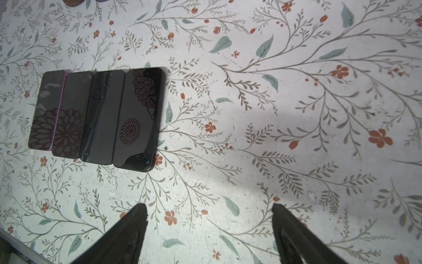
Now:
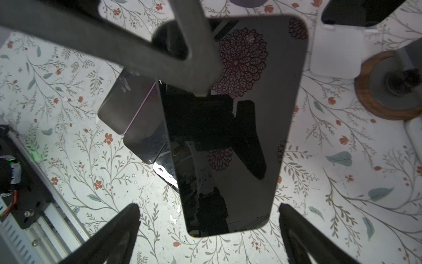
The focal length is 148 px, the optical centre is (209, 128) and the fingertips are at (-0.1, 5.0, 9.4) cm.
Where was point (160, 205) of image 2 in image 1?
[98, 188]
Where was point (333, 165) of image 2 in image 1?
[218, 54]
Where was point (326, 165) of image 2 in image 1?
[213, 58]
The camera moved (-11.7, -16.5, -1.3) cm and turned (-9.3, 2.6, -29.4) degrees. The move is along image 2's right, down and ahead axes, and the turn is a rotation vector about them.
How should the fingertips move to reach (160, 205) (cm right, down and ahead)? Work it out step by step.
Match in image 1: (98, 188)
Lens distortion: small
Corrected for the turn = (98, 188) rotated by (9.3, -2.6, 29.4) degrees = (80, 101)
Shift in y = 101 - 205 = -104 px
Pixels from centre = 101 - 128 = -27 px
Depth = (focal length · move down - pixels from centre · move ahead) / shift = (148 · (-16.5) - (-27) · (-1.3)) / (-104) = (-2442 - 35.1) / (-104) = -2477.1 / (-104) = 23.8 cm
Right of the camera ≈ -7.9 cm
Down from the camera ≈ 11.6 cm
From the fingertips = (right, down, depth) - fingertips = (-7.9, 11.6, 23.8) - (-0.1, 5.0, 9.4) = (-7.8, 6.6, 14.4) cm
Between the fingers? no
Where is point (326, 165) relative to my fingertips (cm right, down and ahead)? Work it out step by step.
Match in image 1: (213, 58)
Lens distortion: small
Corrected for the turn = (213, 58) rotated by (9.3, -2.6, 29.4) degrees = (250, 38)
Shift in y = 38 - 165 = -127 px
Pixels from centre = 38 - 128 = -90 px
Depth = (focal length · move down - pixels from centre · move ahead) / shift = (148 · (-16.5) - (-90) · (-1.3)) / (-127) = (-2442 - 117) / (-127) = -2559 / (-127) = 20.1 cm
Right of the camera ≈ 15.9 cm
Down from the camera ≈ 4.8 cm
From the fingertips = (right, down, depth) - fingertips = (15.9, 4.8, 20.1) - (-0.1, 5.0, 9.4) = (16.0, -0.2, 10.7) cm
Between the fingers? no
